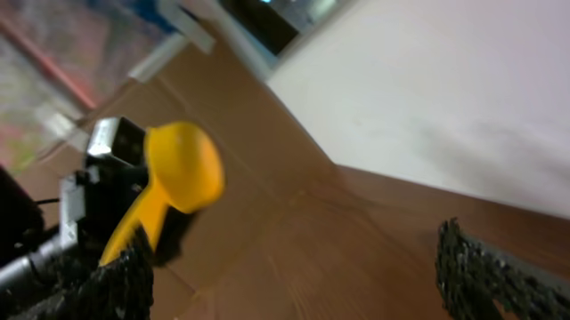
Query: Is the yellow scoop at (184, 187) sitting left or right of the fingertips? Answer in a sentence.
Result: Aligning the TCP with the yellow scoop at (184, 187) requires a shift to the left.
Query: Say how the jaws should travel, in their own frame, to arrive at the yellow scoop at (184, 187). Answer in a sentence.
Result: It's 6.5 centimeters left, 2.5 centimeters down and 9.3 centimeters forward in the gripper's frame.
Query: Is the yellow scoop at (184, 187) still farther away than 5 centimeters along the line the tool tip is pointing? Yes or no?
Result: yes
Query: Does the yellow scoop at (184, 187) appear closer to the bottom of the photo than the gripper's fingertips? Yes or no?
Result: No.
